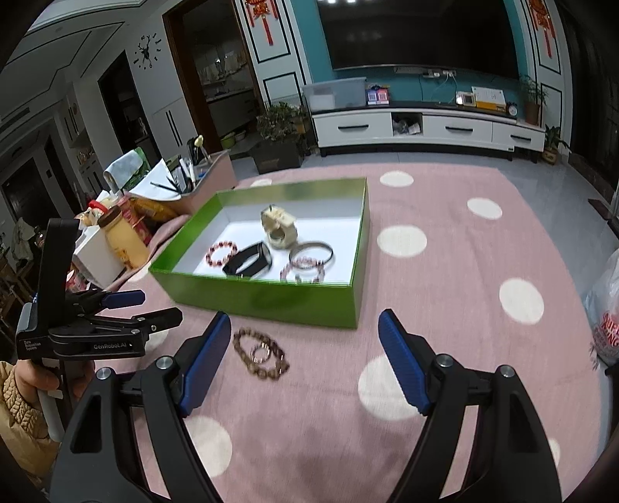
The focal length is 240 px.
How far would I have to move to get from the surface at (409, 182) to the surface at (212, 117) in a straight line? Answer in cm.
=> around 306 cm
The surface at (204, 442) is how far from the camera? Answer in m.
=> around 0.16 m
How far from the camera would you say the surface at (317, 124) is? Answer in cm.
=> around 167 cm
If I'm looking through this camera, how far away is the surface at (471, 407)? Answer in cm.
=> around 14 cm
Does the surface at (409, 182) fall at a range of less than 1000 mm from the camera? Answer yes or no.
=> yes
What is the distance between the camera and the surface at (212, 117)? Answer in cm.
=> around 260 cm
